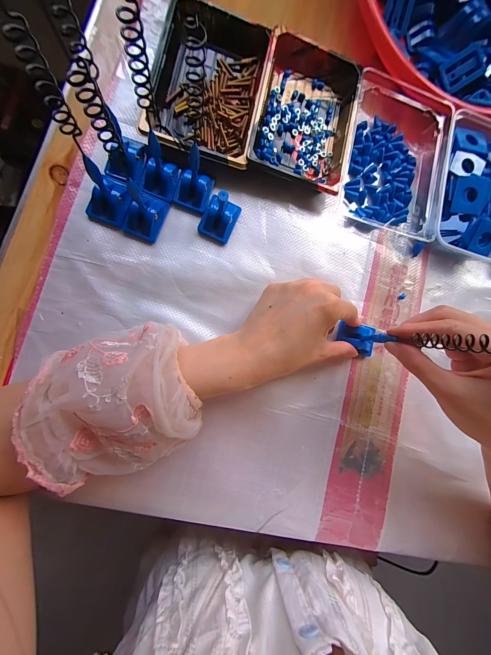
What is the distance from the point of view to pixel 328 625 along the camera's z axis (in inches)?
7.26

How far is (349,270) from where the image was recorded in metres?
0.28

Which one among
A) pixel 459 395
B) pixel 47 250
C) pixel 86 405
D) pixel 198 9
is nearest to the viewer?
pixel 86 405

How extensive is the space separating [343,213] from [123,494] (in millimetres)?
370

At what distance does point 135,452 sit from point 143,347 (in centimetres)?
7.8

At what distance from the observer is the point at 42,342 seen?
22.3 cm

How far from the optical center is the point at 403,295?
28.5cm

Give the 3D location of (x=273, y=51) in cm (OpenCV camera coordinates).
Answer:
(3.0, -29.5, 25.4)

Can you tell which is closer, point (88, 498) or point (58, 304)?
point (88, 498)

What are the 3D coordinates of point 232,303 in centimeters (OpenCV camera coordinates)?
(-1.4, -2.6, 25.5)

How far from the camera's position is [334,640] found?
0.567ft

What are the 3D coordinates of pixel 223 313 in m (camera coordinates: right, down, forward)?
(-0.023, -0.015, 0.254)

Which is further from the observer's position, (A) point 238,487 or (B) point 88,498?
(A) point 238,487

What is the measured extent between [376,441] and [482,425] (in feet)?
0.34

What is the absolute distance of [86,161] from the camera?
187mm

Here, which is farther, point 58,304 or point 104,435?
point 58,304

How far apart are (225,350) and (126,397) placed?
0.08 m

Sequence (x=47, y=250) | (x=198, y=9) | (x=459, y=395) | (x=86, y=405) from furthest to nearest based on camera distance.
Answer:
(x=198, y=9) → (x=47, y=250) → (x=459, y=395) → (x=86, y=405)

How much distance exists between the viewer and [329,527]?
0.26 meters

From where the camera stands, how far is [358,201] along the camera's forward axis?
0.940 feet

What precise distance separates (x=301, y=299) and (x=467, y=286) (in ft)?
0.84

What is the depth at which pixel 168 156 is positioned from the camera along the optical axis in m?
0.25

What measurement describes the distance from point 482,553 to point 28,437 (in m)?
0.49
